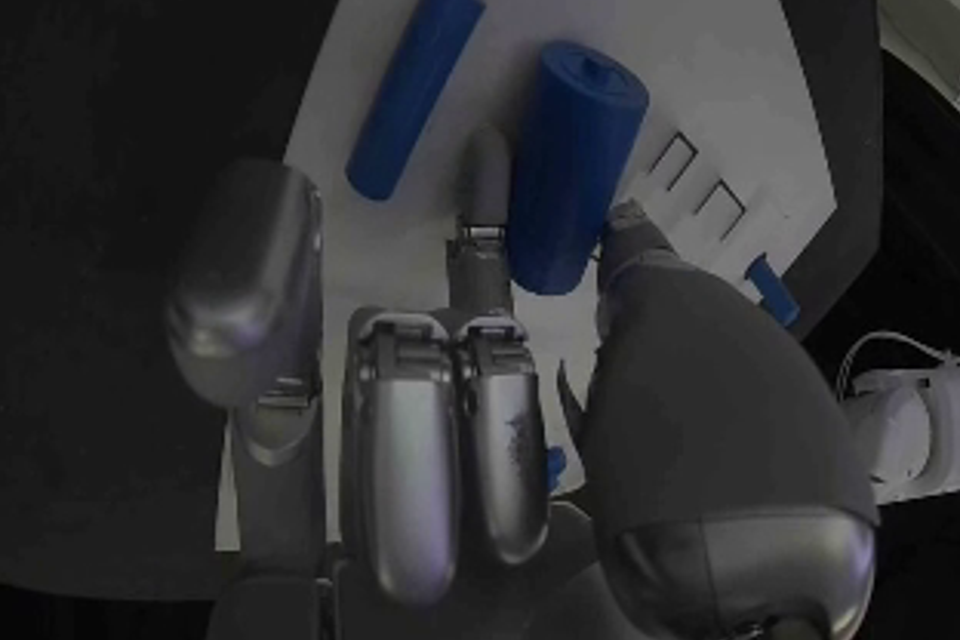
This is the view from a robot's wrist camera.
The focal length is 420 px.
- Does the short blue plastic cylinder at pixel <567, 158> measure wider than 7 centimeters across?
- No
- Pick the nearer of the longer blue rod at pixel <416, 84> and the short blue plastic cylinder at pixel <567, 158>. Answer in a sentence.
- In this photo, of the longer blue rod at pixel <416, 84> and the short blue plastic cylinder at pixel <567, 158>, the one closer to the camera is the longer blue rod.
